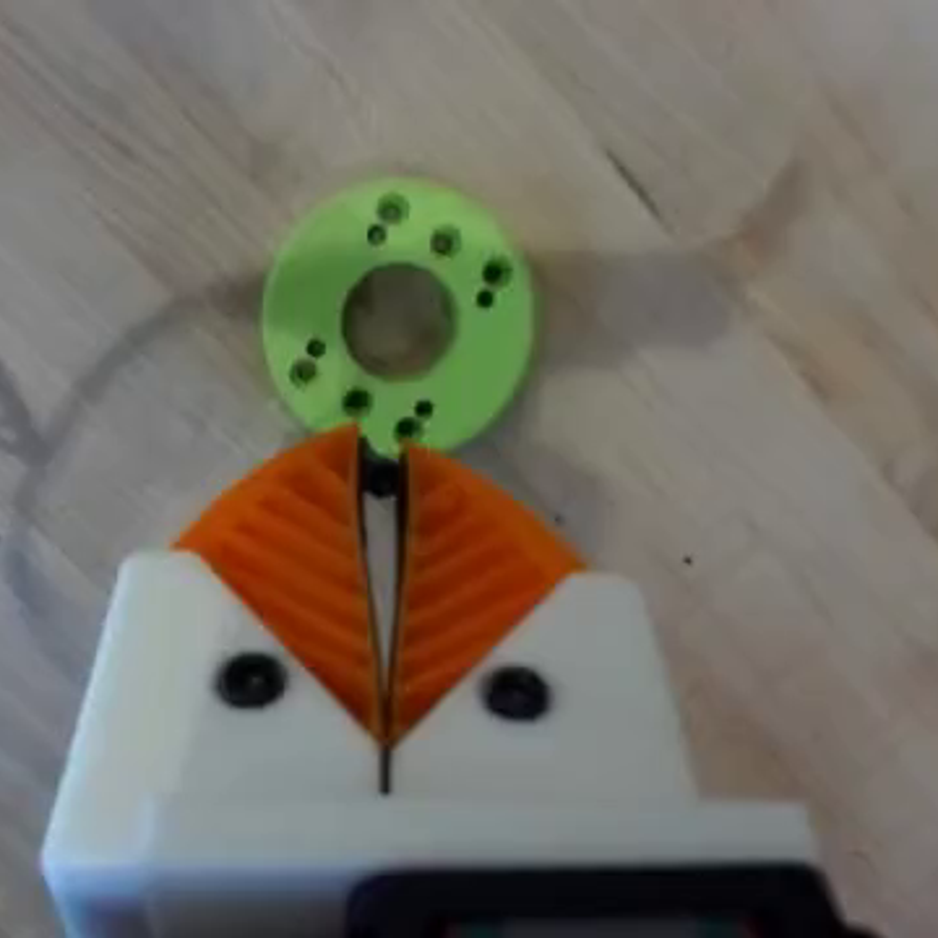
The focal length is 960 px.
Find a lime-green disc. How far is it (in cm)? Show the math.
Pixel: (394, 222)
Opposite edges: (264, 316), (532, 316)
Apparent size = 532 - 264 = 268 px
True size ≈ 8.7 cm
Depth = focal length * true size / apparent size = 960 * 8.7 / 268 = 31.2 cm
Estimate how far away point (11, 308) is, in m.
0.321
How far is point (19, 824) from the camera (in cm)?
35.0
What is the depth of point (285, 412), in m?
0.331
